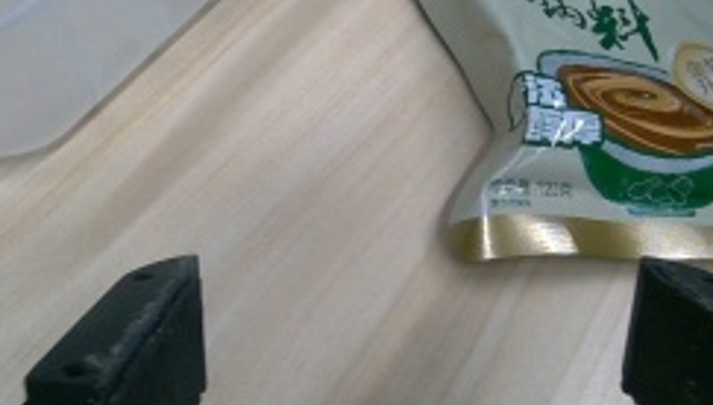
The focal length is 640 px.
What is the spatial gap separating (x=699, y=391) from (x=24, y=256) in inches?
5.73

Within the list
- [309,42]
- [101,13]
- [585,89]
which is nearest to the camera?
[101,13]

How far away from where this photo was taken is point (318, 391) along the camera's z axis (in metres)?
0.146

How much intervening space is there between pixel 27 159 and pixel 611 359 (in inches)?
6.26

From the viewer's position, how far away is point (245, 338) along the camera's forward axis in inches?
5.93

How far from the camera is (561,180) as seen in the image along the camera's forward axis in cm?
16.2

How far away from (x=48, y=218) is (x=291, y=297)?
0.064 meters

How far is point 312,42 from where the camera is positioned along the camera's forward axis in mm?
200

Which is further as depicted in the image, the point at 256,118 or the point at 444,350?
the point at 256,118

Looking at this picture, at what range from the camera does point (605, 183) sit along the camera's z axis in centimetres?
16.5

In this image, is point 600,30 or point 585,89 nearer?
point 585,89

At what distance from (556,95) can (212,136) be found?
92mm

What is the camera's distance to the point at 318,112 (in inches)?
7.36

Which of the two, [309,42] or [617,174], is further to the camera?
[309,42]

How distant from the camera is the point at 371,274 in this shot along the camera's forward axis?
16.3 cm

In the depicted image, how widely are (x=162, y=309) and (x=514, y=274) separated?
10.8 centimetres

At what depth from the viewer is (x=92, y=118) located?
0.578ft

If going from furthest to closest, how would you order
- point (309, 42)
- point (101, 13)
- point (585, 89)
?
point (309, 42) → point (585, 89) → point (101, 13)

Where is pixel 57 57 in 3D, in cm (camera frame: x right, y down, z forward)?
(-6.6, -3.2, 14.3)

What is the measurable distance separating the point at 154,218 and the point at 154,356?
90mm

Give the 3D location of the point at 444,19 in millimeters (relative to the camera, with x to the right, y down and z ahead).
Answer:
(27, -56, 200)

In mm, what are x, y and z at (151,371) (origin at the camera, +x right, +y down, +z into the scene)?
(-25, 21, 77)

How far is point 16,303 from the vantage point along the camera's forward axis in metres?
0.148
